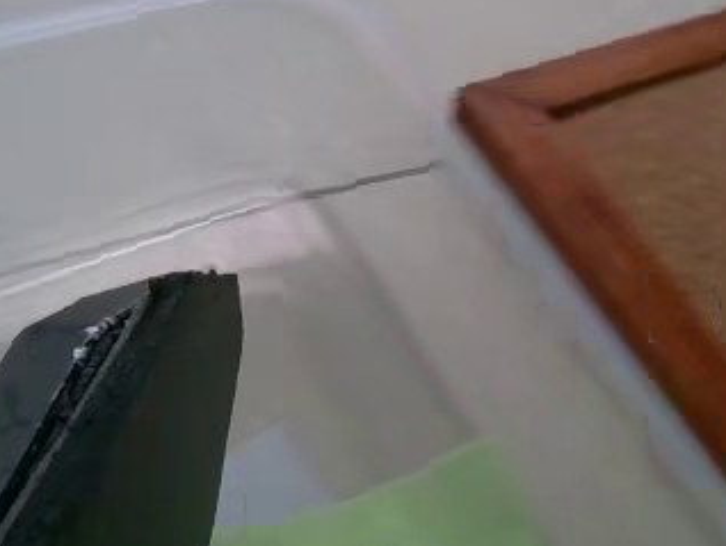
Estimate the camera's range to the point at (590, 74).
24 cm
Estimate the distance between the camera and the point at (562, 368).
19 cm
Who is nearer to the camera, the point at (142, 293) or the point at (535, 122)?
the point at (142, 293)
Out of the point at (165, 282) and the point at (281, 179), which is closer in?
the point at (165, 282)
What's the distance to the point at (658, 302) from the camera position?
20 cm
